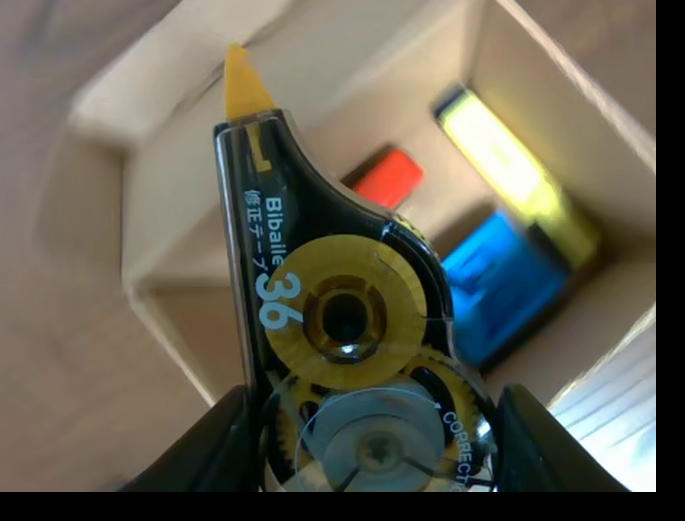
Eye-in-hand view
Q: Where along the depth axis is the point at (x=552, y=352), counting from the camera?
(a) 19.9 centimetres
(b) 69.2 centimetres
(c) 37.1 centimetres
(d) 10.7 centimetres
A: (a) 19.9 centimetres
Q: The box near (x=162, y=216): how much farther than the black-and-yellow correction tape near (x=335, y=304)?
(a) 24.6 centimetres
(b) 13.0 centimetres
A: (b) 13.0 centimetres
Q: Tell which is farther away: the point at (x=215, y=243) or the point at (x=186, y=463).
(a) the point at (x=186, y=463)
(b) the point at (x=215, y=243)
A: (b) the point at (x=215, y=243)
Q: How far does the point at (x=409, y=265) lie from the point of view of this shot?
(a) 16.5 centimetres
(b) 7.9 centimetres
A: (b) 7.9 centimetres
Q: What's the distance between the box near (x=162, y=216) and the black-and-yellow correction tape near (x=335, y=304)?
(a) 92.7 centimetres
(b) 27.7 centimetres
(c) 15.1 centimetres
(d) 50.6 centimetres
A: (c) 15.1 centimetres
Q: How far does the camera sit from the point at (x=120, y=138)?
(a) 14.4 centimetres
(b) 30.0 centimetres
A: (b) 30.0 centimetres
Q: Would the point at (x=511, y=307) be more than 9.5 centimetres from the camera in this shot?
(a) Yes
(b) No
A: (a) Yes
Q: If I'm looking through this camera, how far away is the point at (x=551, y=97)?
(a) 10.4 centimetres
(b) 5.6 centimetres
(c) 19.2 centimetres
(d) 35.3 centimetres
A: (c) 19.2 centimetres
